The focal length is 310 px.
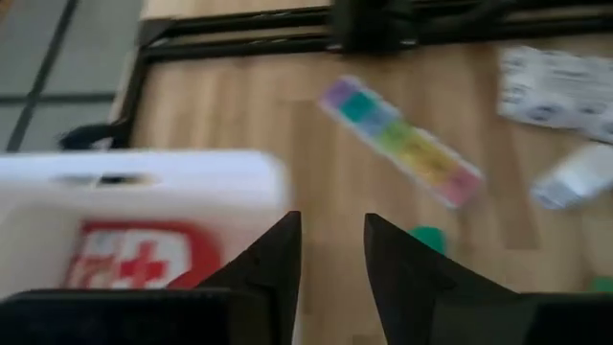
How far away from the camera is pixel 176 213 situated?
0.314m

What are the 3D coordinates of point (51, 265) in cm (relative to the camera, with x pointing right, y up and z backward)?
(-25.1, -8.8, -30.0)

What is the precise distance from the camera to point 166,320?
3.6 centimetres

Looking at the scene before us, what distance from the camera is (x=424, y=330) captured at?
0.069m

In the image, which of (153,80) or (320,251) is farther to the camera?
(153,80)

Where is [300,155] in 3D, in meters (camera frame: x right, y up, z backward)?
(-0.011, 0.027, -0.424)

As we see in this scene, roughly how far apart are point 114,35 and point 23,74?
1.800ft

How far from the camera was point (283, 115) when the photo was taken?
1.478ft

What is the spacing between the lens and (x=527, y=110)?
1.243 feet

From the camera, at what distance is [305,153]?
425mm

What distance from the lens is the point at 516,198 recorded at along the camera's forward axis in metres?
0.375

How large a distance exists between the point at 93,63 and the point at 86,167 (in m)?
1.929

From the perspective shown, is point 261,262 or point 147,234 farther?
point 147,234

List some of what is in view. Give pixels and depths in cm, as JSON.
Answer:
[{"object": "red first-aid case", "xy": [135, 261], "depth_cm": 30.5}]

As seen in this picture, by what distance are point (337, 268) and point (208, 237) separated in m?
0.153

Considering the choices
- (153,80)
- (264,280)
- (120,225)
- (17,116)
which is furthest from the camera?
(17,116)

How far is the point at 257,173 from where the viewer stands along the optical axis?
23.5 centimetres

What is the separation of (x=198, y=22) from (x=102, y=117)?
4.503 ft
